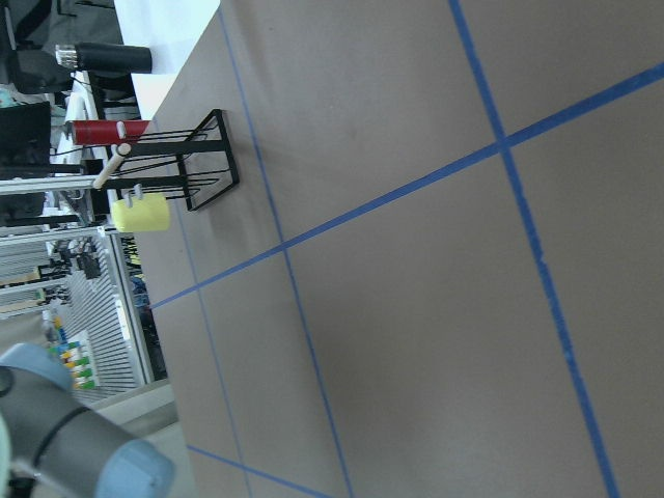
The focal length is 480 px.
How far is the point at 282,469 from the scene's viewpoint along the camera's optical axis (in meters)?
0.869

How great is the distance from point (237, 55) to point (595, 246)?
1.961 feet

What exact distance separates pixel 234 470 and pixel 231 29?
35.07 inches

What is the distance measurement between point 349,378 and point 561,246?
36.1 centimetres

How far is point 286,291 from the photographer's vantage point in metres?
0.749

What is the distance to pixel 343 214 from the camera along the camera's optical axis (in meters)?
0.603

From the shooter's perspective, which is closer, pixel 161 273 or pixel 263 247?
pixel 263 247

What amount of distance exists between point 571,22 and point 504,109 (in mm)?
79

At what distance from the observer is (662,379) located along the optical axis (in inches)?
13.50

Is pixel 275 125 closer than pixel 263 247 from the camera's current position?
Yes

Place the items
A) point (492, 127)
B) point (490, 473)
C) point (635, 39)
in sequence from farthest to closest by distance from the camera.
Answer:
point (490, 473)
point (492, 127)
point (635, 39)

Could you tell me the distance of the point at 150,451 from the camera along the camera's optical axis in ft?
1.709

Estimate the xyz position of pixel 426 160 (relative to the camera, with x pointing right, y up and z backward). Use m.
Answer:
(0.095, 0.088, -0.482)

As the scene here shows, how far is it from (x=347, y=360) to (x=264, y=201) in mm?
281

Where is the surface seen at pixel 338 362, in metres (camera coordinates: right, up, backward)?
(0.009, -0.161, -0.667)

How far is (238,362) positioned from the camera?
0.950m

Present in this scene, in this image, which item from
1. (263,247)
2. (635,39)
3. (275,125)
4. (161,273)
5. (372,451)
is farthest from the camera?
(161,273)

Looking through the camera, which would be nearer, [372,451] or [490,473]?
[490,473]

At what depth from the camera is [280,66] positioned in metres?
0.658

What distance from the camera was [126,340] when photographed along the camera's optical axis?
6.208 ft

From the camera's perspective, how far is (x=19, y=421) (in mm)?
491

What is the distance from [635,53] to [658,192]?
96mm

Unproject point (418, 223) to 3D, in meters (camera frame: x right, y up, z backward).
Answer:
(0.091, 0.025, -0.505)
